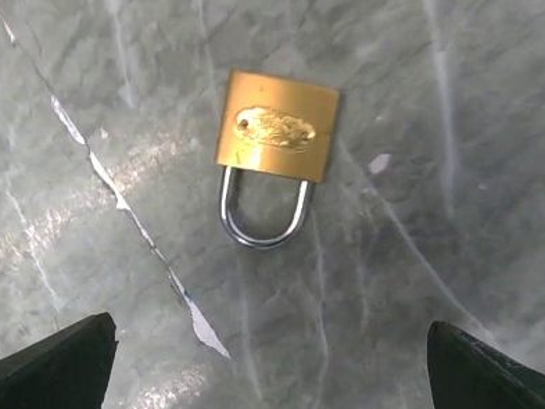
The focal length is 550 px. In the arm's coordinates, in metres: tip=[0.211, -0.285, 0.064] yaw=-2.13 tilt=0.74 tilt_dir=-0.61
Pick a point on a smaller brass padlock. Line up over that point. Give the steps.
Smaller brass padlock: at (276, 129)
Spot straight below the gripper: (269, 295)
Error right in the image ≈ 0.003 m
Error up in the image ≈ 0.058 m
Image right, in the arm's axes = (cos(yaw), sin(yaw)) = (cos(-2.13), sin(-2.13)) = (-0.531, -0.848)
Image up, in the arm's axes = (-sin(yaw), cos(yaw)) = (0.848, -0.531)
Move = error right · image right + error up · image up = 0.003 · (-0.531, -0.848) + 0.058 · (0.848, -0.531) = (0.048, -0.033) m
New position = tip + move = (0.211, -0.285) + (0.048, -0.033) = (0.259, -0.318) m
Length of the move = √(0.048² + (-0.033)²) = 0.058 m
Lined up to begin with (within 0.02 m)? 0.058 ≥ 0.02, so no
